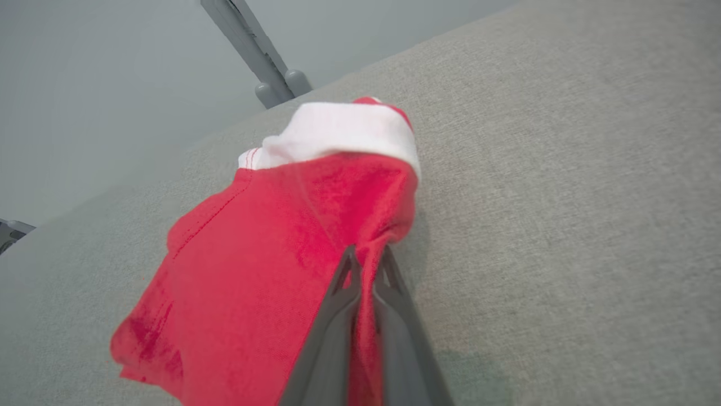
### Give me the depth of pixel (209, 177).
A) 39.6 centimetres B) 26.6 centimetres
B)

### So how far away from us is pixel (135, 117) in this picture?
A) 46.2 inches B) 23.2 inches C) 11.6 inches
B)

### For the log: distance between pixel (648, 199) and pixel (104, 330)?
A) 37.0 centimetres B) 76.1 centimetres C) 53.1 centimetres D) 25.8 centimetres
A)

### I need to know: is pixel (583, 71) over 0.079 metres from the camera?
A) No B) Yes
B)

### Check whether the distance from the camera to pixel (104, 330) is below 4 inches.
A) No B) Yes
A)

